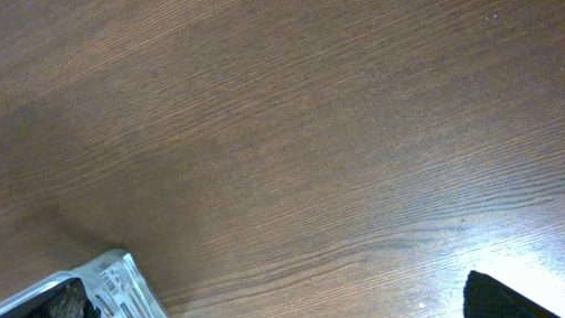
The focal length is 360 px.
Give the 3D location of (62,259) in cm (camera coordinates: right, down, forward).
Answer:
(-24.3, 11.0, 38.2)

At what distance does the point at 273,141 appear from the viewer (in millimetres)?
350

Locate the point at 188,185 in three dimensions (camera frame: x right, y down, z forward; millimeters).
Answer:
(-95, 27, 362)

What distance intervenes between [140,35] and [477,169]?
1.123 feet

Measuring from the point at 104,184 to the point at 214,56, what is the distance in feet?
0.573

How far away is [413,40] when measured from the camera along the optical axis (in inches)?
13.03

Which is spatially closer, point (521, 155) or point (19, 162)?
point (521, 155)

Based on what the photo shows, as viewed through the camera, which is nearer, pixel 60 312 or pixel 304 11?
pixel 60 312

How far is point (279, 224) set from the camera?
35.8 centimetres

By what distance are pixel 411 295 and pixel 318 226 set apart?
112 mm

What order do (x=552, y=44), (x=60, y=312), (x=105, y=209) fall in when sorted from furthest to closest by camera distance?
1. (x=105, y=209)
2. (x=552, y=44)
3. (x=60, y=312)

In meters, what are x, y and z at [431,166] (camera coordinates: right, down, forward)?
(0.136, 0.007, 0.341)

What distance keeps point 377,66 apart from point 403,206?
0.132 metres

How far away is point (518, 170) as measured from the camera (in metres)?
0.336

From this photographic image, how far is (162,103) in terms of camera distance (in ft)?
1.164

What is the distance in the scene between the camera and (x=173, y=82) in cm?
35.2

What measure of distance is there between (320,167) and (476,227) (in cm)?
15.4

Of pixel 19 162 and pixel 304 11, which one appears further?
pixel 19 162

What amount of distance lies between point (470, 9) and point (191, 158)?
28.6 centimetres

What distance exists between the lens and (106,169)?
1.203 feet

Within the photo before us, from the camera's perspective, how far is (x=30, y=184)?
37.6 centimetres

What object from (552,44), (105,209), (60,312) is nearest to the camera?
(60,312)

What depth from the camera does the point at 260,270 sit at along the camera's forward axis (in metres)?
0.365
